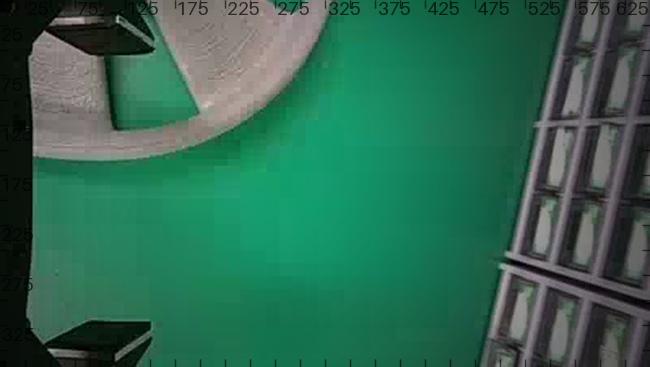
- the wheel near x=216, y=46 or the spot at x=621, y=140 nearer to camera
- The wheel near x=216, y=46, by the look of it.
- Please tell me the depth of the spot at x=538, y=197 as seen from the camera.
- It's about 39.9 cm away.
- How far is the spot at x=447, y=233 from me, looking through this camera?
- Approximately 38.3 cm.
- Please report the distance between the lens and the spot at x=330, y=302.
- Roughly 33.2 cm from the viewpoint.
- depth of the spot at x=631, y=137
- I'd estimate 33.4 cm.
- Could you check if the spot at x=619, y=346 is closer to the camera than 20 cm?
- Nope
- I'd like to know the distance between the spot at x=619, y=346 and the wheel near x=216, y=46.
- Somewhere around 42.6 cm.
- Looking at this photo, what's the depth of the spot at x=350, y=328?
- It's about 34.1 cm away.
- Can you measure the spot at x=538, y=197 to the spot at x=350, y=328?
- About 26.1 cm apart.
